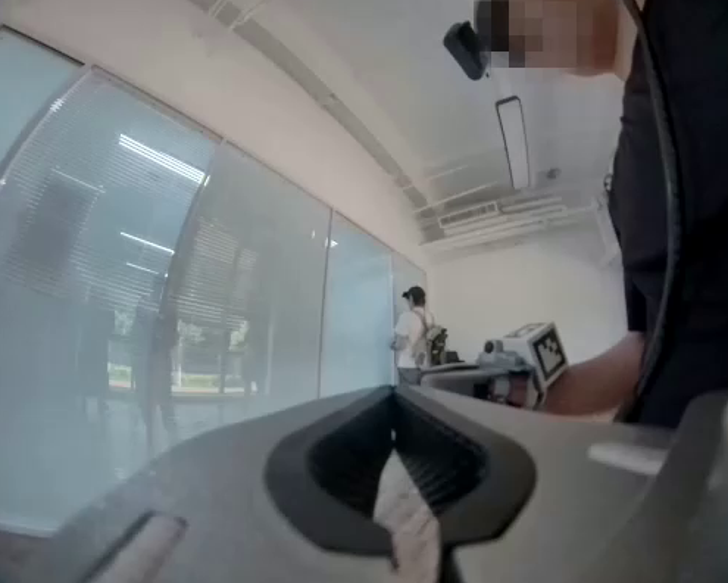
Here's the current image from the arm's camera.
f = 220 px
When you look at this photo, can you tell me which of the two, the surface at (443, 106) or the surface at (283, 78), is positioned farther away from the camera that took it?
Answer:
The surface at (443, 106).
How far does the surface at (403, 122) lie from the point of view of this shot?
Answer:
200 centimetres.
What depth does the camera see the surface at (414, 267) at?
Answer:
305 centimetres.
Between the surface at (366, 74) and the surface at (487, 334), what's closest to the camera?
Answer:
The surface at (366, 74).
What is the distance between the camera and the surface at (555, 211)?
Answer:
220 centimetres.
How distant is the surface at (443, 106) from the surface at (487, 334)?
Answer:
291 centimetres.
